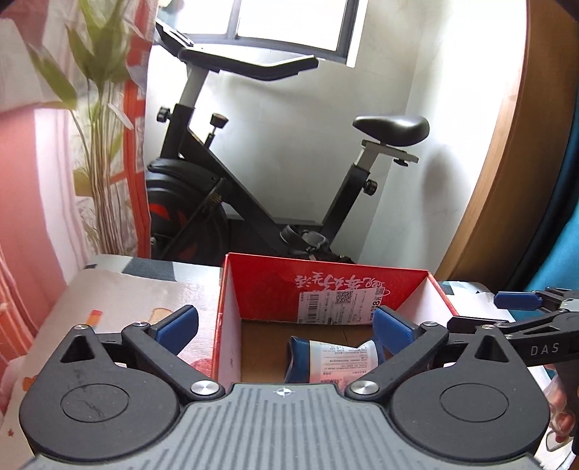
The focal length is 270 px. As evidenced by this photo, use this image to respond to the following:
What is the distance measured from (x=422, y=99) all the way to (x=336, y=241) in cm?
76.7

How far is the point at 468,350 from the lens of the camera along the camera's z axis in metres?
0.065

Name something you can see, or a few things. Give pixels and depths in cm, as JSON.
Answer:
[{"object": "red cardboard box", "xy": [326, 286], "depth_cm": 36.2}, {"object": "black exercise bike", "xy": [238, 198], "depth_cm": 84.4}]

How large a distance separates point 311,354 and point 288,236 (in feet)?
1.462

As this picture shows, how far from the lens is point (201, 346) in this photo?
33.9 centimetres

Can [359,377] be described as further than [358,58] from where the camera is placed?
No

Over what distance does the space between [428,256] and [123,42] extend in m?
0.995

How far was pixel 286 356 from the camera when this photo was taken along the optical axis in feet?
1.130

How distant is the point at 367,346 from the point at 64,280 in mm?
494

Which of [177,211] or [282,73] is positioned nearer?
[282,73]

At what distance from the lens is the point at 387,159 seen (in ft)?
3.593

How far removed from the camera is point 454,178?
68.5 cm

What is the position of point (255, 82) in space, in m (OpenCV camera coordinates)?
(-0.128, -0.583, 0.908)

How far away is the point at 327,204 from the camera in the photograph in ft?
3.858

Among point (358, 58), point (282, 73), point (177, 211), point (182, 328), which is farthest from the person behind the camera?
point (358, 58)

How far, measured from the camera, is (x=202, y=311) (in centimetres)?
39.5

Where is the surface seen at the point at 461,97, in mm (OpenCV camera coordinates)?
(534, -432, 635)

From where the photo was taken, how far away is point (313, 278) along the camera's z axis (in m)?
0.354
